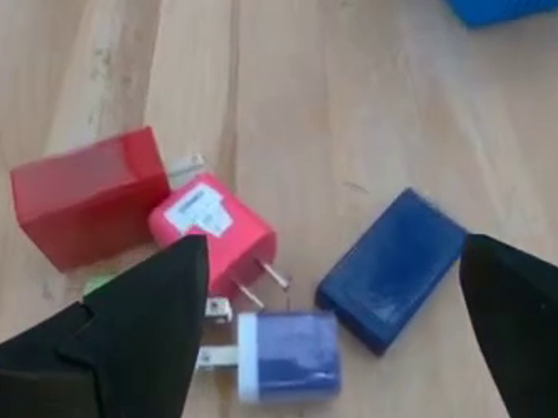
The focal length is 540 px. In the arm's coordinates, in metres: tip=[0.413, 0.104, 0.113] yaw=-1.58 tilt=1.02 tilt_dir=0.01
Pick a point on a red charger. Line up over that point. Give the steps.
Red charger: pixel (202, 209)
Where the gripper would land: (323, 380)
Offset right in the picture ≈ -0.043 m
Offset up in the picture ≈ 0.059 m
Picture right, in the arm's axes = (cos(yaw), sin(yaw)) = (cos(-1.58), sin(-1.58)) = (-0.009, -1.000)
Picture up, in the arm's axes = (-sin(yaw), cos(yaw)) = (1.000, -0.009)
Move = offset right × picture right + offset up × picture up = -0.043 × (-0.009, -1.000) + 0.059 × (1.000, -0.009) = (0.059, 0.042) m
New position = tip + move = (0.413, 0.104) + (0.059, 0.042) = (0.472, 0.146) m
Length of the move = √(0.059² + 0.042²) = 0.072 m
Lined up already (within 0.02 m)? 0.072 ≥ 0.02, so no
